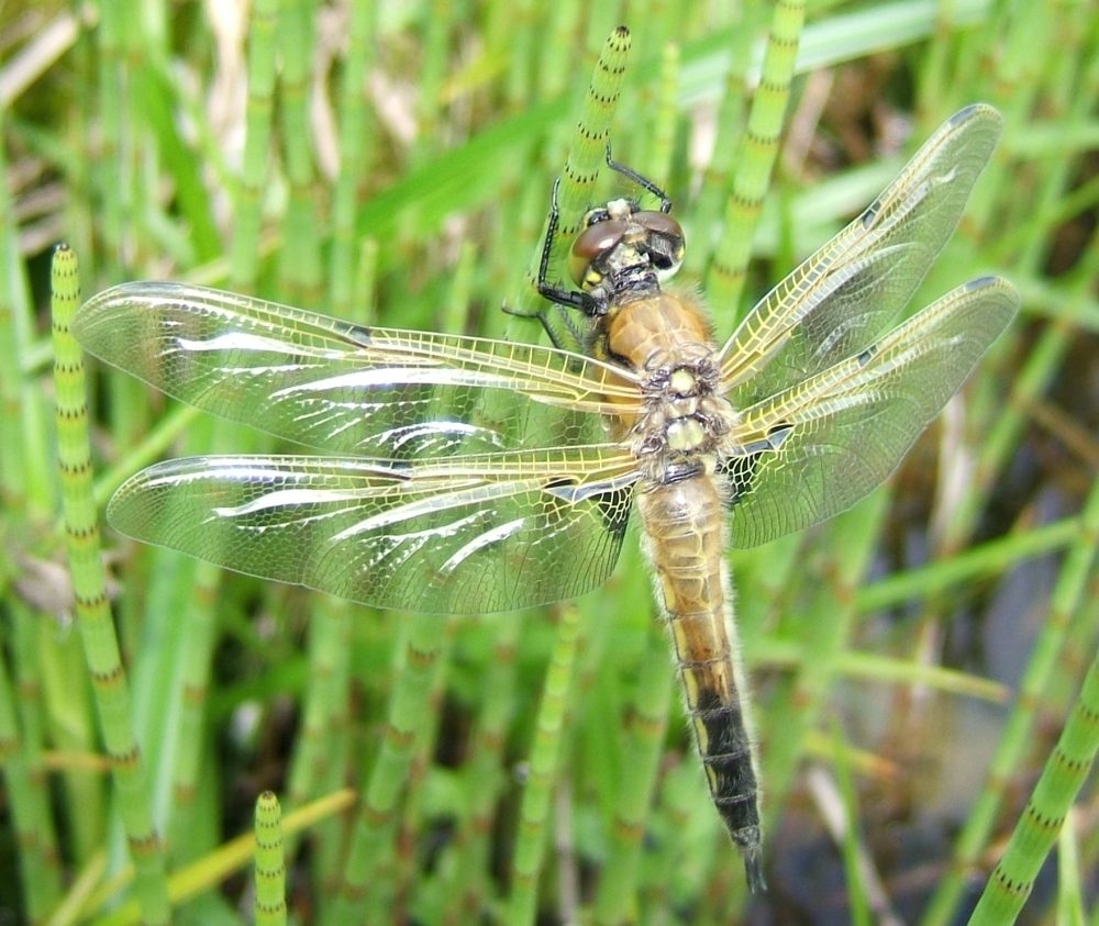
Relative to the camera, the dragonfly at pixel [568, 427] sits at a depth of 5in.
